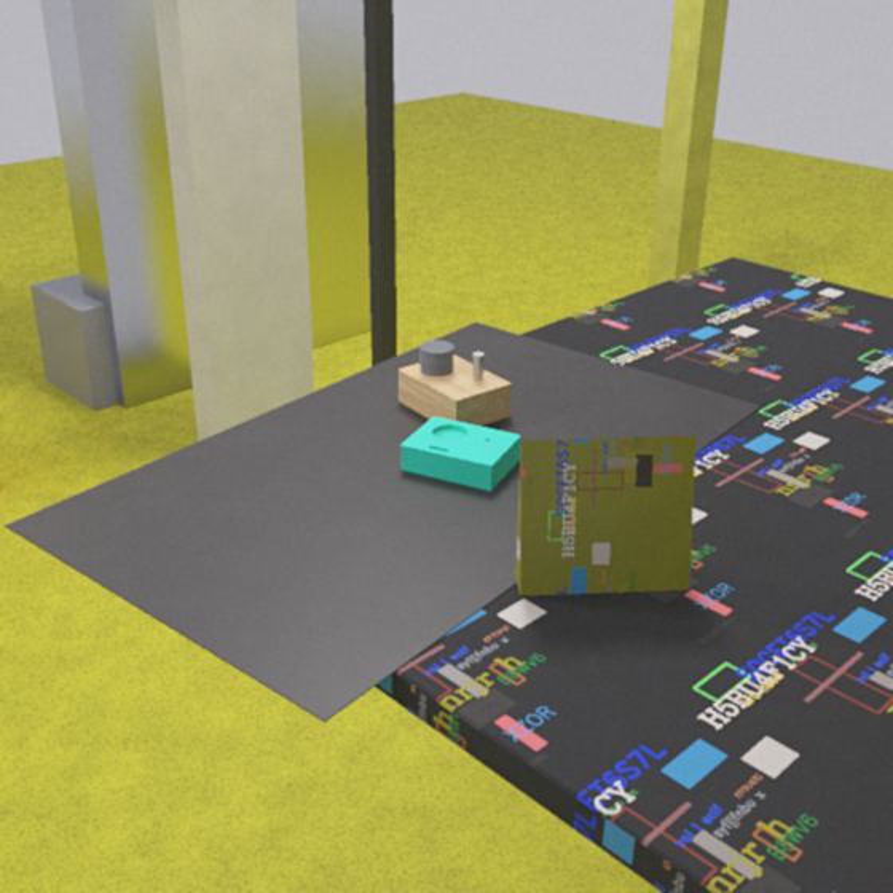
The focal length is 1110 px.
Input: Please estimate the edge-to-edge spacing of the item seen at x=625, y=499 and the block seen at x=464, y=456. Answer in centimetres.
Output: 13.1
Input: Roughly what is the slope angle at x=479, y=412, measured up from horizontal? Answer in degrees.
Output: 90
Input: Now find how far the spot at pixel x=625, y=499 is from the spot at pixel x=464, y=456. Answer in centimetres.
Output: 19.5
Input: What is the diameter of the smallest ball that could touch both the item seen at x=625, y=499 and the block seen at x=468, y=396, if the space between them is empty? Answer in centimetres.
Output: 24.5
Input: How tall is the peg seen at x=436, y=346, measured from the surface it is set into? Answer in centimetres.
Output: 2.5
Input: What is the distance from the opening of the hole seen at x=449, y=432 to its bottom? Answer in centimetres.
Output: 0.5
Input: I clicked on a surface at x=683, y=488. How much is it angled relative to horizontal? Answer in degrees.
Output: 76
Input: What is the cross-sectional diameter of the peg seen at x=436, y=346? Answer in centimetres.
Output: 3.4
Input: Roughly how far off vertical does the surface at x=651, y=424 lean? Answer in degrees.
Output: 90
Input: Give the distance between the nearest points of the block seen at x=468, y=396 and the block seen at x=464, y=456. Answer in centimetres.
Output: 2.1
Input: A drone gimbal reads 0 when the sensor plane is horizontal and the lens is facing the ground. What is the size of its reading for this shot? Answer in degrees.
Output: 63
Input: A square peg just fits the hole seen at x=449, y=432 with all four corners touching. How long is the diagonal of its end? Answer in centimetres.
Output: 3.3
